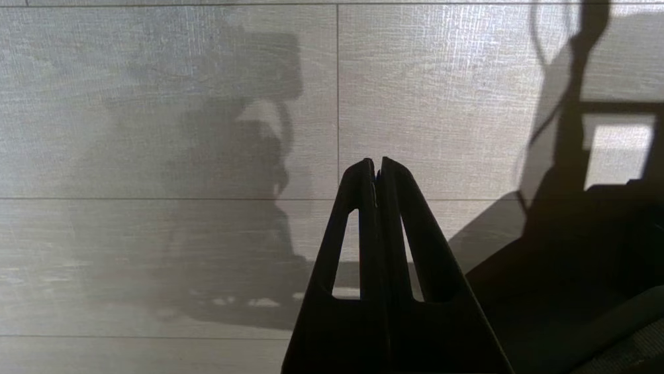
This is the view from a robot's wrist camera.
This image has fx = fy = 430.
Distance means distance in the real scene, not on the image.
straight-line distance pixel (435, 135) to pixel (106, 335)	18.8in.
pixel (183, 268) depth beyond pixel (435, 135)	2.9in.
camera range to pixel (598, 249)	18.5in.
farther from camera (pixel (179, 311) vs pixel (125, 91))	Pixel (179, 311).
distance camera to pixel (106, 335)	21.9in.
